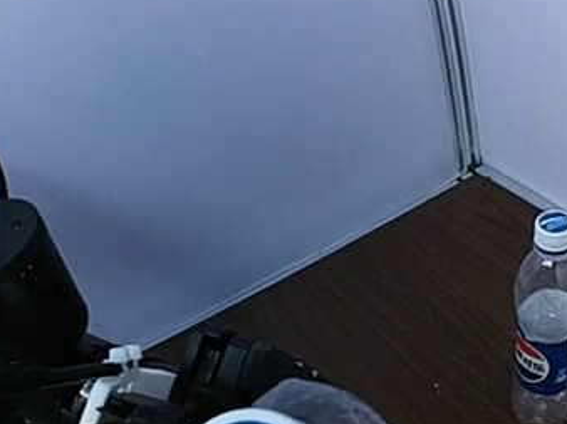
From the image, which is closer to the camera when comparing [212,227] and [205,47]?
[205,47]

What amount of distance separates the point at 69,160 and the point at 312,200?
1.133 ft

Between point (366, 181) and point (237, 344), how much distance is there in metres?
0.657

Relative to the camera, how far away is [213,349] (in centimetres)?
22.1

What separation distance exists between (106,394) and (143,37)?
541mm

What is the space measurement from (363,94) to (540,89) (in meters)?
0.245

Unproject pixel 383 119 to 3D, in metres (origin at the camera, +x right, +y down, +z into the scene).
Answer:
(0.144, -0.133, 0.810)

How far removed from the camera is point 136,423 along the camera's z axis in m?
0.138

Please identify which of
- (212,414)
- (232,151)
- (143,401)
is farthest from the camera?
(232,151)

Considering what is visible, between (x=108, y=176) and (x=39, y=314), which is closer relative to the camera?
(x=39, y=314)

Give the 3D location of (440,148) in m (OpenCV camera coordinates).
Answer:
(0.249, -0.101, 0.881)

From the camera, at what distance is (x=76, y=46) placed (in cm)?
59.1

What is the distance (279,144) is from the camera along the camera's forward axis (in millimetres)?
755

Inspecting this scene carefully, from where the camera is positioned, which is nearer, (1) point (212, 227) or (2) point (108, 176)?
(2) point (108, 176)

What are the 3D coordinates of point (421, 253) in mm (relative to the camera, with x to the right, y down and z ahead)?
(183, 55, 737)

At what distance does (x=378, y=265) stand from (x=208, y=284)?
9.43 inches

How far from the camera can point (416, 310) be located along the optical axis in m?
0.659

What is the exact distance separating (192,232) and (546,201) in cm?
49.6

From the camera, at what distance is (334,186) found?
823 millimetres

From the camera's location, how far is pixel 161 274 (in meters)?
0.761

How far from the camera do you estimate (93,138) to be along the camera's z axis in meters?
0.644

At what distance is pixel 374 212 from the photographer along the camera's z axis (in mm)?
876

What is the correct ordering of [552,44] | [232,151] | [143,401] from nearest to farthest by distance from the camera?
[143,401], [552,44], [232,151]
